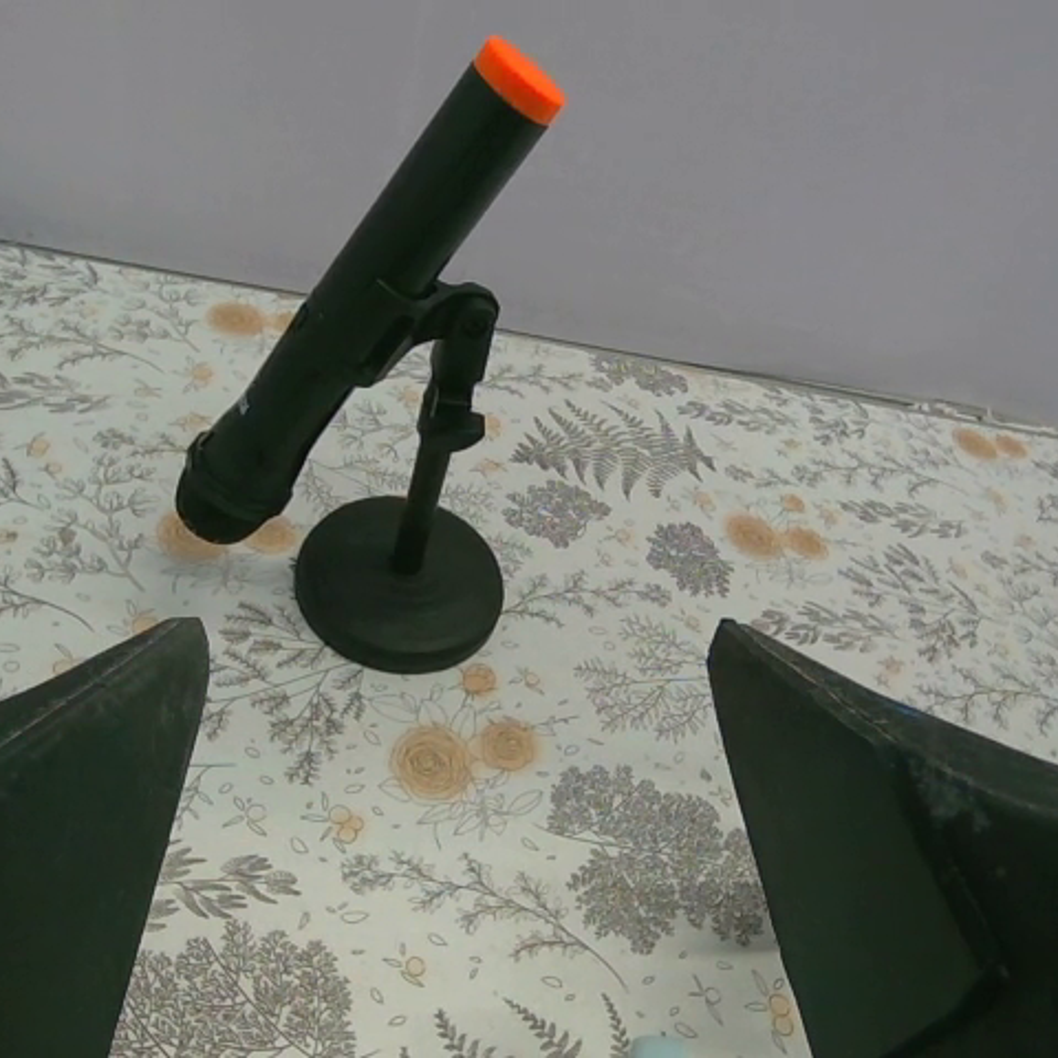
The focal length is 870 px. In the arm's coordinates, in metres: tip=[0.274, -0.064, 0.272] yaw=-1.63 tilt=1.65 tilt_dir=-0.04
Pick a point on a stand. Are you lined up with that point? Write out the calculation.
Stand: at (400, 585)
Spot straight below the gripper: (294, 1036)
Gap right in the image ~ 0.023 m
Gap up in the image ~ 0.211 m
Image right, in the arm's axes = (cos(yaw), sin(yaw)) = (cos(-1.63), sin(-1.63)) = (-0.059, -0.998)
Image up, in the arm's axes = (-sin(yaw), cos(yaw)) = (0.998, -0.059)
Move = gap right * image right + gap up * image up = 0.023 * (-0.059, -0.998) + 0.211 * (0.998, -0.059) = (0.209, -0.035) m
Goal = tip + move = (0.274, -0.064) + (0.209, -0.035) = (0.483, -0.099) m
Distance to move = sqrt(0.209**2 + (-0.035)**2) = 0.212 m
Lined up (within 0.02 m)? 0.212 >= 0.02, so no
